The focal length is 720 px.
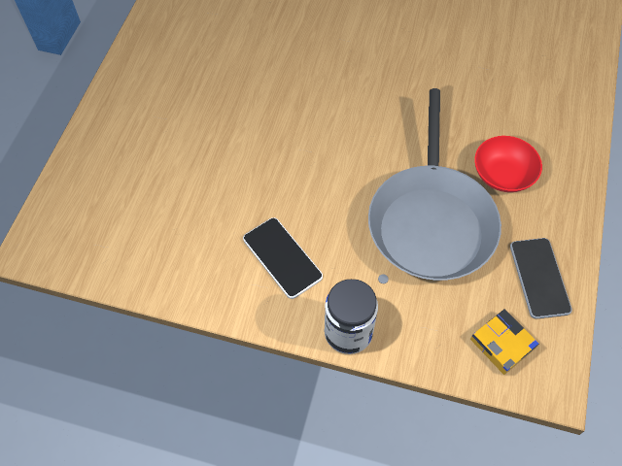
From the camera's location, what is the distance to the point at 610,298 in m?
2.302

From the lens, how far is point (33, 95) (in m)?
2.716

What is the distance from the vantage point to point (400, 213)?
135.7 cm

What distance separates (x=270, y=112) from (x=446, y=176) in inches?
15.21

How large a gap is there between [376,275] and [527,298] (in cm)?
26.7

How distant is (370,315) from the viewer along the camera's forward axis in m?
1.116

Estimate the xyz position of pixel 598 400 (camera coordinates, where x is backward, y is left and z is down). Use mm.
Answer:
(-2141, -854, 499)

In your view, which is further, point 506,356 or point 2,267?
point 2,267

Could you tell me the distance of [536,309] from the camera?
125.6 cm

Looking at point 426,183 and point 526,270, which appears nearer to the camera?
point 526,270

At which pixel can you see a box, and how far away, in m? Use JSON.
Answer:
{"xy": [504, 341], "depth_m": 1.208}

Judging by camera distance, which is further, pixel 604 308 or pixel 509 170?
pixel 604 308

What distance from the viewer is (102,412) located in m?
2.128

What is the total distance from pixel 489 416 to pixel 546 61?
1074mm

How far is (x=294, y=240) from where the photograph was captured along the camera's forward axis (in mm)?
1327

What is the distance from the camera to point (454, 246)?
1.323 metres

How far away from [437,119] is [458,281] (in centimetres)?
32.2

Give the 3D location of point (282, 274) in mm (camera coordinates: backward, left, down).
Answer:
(-1291, 51, 74)
